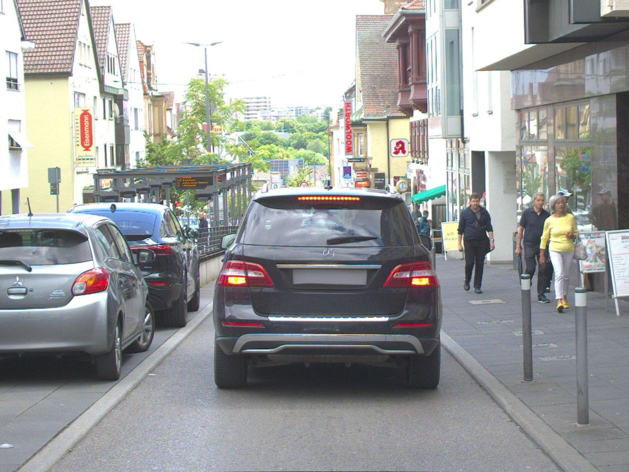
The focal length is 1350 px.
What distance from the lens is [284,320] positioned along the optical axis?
1062 centimetres

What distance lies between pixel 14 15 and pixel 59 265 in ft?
139

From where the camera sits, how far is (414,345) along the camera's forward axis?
34.5 ft

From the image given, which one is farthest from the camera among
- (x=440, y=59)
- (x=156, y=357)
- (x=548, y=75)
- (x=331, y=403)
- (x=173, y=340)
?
(x=440, y=59)

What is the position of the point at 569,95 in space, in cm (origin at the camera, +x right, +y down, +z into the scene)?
(457, -250, 2414)

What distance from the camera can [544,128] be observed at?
2758 cm

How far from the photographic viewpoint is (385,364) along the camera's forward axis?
10.9m

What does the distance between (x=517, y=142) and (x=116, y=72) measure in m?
49.6

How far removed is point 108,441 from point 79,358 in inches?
118

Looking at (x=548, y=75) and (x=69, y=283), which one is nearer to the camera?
(x=69, y=283)

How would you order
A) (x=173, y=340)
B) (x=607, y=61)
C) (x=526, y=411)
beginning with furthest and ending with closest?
(x=607, y=61), (x=173, y=340), (x=526, y=411)

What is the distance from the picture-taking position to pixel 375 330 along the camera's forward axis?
10483mm

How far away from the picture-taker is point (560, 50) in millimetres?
22266

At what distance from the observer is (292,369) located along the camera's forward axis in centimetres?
1140

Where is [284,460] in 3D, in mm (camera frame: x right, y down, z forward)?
(-185, 1394, 8453)

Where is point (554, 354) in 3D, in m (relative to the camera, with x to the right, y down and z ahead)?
(2.53, 1.24, 14.15)

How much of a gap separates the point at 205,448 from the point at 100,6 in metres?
66.7

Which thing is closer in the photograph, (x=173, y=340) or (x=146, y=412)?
(x=146, y=412)

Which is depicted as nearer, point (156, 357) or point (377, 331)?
point (377, 331)

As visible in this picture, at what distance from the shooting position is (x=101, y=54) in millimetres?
74192

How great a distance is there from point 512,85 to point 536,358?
19.2 m

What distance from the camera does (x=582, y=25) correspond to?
1697 centimetres

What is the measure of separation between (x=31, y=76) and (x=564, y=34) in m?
38.5
